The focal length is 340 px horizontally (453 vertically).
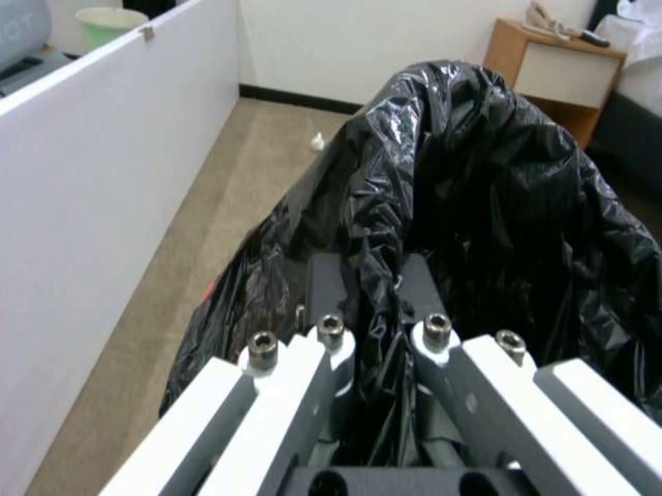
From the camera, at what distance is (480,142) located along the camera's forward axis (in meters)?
0.173

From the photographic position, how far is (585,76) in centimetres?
132.1

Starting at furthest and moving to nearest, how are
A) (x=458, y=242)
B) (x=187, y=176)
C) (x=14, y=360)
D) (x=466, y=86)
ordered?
(x=187, y=176)
(x=14, y=360)
(x=458, y=242)
(x=466, y=86)

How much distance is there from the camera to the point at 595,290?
182 millimetres

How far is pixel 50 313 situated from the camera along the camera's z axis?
563 mm

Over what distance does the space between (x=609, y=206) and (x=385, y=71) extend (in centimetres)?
161.3

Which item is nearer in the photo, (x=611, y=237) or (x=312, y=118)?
(x=611, y=237)

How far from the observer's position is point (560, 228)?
0.184 metres

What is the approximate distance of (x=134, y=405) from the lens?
0.658m

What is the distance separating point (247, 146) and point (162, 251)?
0.578m

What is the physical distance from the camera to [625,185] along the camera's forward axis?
136.8cm

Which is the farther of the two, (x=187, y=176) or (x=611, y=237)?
(x=187, y=176)

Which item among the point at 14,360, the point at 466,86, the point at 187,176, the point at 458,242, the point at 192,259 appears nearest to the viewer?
the point at 466,86

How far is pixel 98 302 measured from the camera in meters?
0.687

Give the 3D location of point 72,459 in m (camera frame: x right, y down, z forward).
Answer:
(-0.455, 0.287, 0.583)

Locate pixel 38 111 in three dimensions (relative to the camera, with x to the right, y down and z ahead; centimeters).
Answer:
(-44.9, -15.1, 51.1)

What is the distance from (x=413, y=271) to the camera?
0.388 ft

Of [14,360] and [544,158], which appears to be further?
[14,360]

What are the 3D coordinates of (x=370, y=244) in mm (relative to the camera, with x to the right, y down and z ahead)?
(14, 0, 116)

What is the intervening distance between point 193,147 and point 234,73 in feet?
1.949

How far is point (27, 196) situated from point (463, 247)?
62.1 centimetres

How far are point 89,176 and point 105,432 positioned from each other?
0.366m

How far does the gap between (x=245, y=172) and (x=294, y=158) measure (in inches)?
8.61
